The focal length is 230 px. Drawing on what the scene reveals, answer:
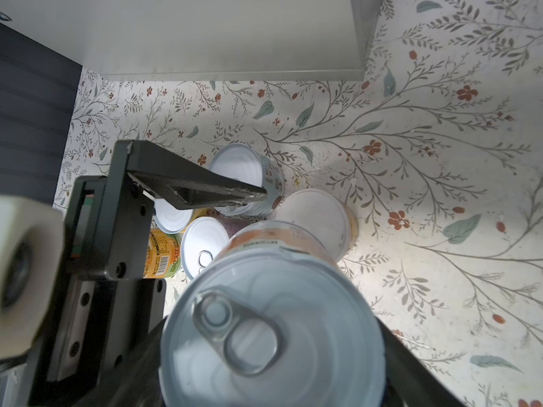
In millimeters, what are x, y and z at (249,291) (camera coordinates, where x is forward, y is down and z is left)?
(78, 28, 8)

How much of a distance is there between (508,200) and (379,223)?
10.2 cm

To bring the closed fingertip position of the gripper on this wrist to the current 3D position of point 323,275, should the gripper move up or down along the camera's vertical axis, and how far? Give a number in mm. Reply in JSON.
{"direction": "up", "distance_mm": 27}

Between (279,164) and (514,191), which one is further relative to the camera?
(279,164)

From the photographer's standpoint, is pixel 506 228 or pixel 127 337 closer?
pixel 127 337

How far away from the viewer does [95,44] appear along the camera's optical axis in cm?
34.0

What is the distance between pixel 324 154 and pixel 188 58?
0.225 m

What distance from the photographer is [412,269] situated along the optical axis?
220 mm

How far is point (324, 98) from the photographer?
0.898ft

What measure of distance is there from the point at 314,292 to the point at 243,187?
3.21 inches

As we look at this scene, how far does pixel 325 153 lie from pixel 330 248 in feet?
0.406

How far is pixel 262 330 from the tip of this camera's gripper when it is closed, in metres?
0.020

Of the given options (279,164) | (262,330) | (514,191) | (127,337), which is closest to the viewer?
(262,330)

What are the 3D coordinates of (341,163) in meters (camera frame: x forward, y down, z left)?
(0.258, -0.043, -0.080)

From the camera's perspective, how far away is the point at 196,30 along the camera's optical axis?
0.800ft

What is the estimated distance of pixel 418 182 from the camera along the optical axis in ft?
0.731

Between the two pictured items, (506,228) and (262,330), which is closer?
(262,330)

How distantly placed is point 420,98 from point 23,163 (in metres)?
0.811

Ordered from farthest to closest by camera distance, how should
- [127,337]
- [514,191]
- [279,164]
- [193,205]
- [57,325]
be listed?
[279,164]
[514,191]
[193,205]
[127,337]
[57,325]

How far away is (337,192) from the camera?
25.8cm

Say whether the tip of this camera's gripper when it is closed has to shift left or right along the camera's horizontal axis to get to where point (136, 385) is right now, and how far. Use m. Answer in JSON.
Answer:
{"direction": "left", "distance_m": 0.038}

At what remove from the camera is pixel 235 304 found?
0.078 meters

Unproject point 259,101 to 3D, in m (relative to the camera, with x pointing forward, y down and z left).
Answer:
(0.316, -0.134, 0.017)

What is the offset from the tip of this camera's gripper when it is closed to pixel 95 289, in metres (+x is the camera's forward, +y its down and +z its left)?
(0.023, -0.007, 0.090)

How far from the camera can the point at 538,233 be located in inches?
7.21

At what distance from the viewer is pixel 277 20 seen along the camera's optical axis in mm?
200

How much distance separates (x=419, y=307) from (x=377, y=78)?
22.4 cm
